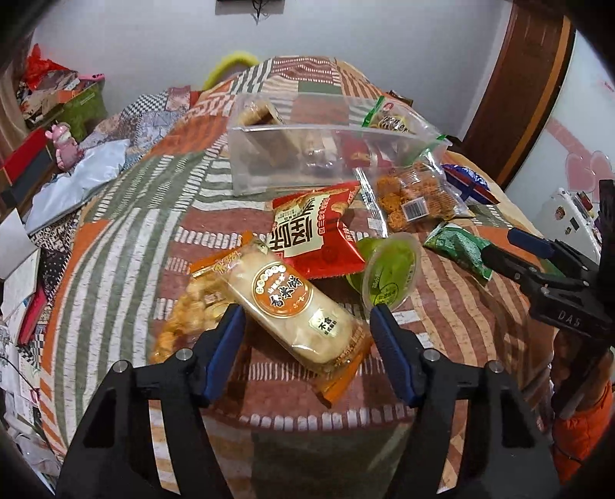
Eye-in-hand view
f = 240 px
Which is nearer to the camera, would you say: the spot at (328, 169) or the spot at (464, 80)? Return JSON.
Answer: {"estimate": "spot at (328, 169)"}
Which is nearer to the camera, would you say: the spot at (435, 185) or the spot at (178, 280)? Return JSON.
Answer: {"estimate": "spot at (178, 280)"}
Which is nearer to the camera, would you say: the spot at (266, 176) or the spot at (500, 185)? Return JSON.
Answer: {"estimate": "spot at (266, 176)"}
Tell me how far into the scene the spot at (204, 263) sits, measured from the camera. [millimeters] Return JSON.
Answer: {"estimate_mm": 142}
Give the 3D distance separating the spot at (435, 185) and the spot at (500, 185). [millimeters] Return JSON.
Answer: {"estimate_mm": 1357}
